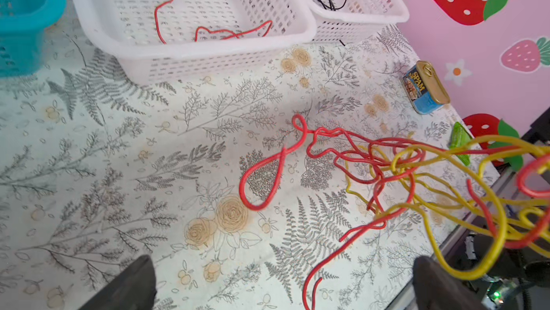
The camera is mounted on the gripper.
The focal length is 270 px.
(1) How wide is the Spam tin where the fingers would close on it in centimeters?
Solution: 6.9 cm
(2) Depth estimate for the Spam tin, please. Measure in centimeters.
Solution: 54.5 cm
